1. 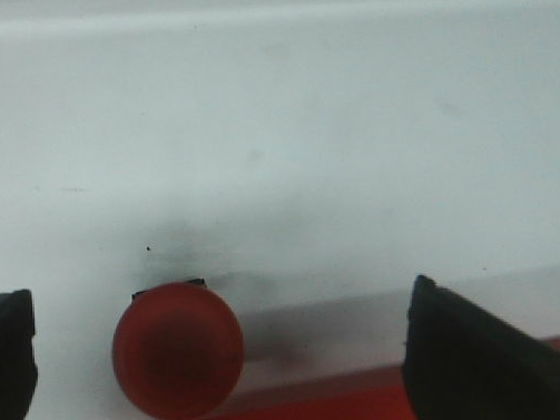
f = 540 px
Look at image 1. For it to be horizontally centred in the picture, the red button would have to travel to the right.
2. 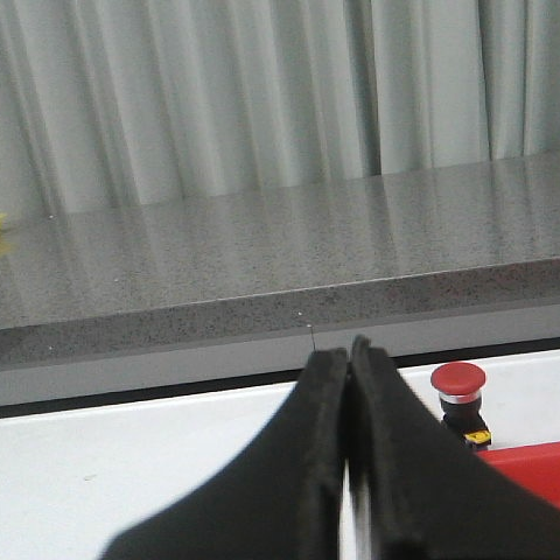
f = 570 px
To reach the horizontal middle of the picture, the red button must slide left.
